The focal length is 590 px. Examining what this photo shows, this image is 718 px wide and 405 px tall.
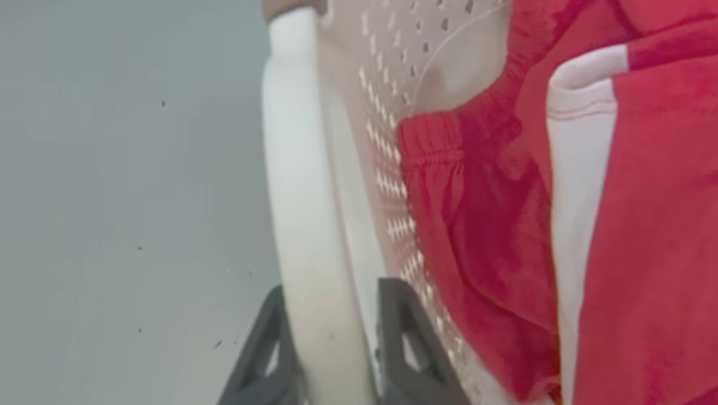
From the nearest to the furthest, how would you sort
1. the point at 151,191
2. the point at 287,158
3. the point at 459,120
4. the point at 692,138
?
the point at 287,158
the point at 692,138
the point at 459,120
the point at 151,191

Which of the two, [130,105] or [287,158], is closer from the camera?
[287,158]

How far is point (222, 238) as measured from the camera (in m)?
0.256

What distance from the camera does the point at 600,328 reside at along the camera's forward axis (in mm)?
176

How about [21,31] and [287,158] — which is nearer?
[287,158]

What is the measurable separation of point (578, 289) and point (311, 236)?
0.119 meters

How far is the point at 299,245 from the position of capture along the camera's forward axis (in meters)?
0.088

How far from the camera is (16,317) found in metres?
0.266

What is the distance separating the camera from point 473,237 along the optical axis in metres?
0.209

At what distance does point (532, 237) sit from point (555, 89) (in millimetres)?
53

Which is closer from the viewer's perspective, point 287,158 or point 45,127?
point 287,158

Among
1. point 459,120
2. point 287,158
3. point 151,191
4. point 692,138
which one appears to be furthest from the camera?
point 151,191

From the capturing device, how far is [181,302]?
25.9cm

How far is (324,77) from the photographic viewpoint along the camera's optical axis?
97mm

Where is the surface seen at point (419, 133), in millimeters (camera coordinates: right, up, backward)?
(20, 23, -202)

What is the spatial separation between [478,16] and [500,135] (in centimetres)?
4.5

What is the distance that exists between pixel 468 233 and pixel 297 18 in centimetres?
12.9

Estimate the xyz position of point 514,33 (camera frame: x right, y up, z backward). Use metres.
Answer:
(0.052, 0.056, -0.198)

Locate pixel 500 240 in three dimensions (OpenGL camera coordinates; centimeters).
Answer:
(4.9, -1.4, -20.7)

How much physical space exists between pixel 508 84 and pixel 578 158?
0.043m

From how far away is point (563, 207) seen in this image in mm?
181

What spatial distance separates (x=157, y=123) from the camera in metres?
0.259
